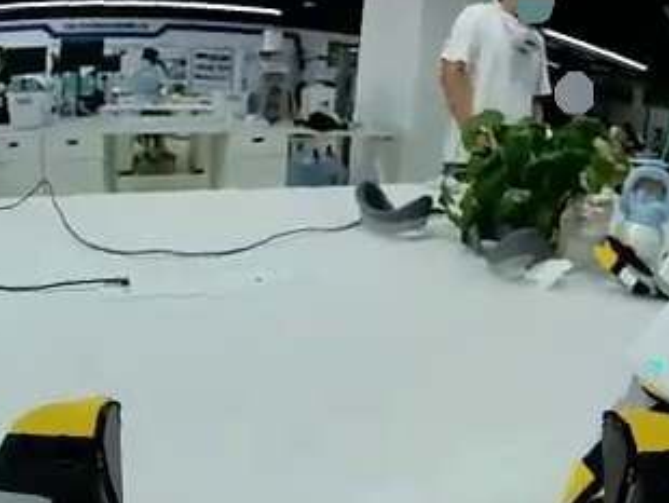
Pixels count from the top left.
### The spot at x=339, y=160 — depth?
337.2 cm

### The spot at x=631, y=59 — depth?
370.6 cm

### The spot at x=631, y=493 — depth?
6.9 cm

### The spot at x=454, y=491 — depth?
31.7 cm

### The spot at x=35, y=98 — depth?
236.2 cm

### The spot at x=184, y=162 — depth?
395.4 cm

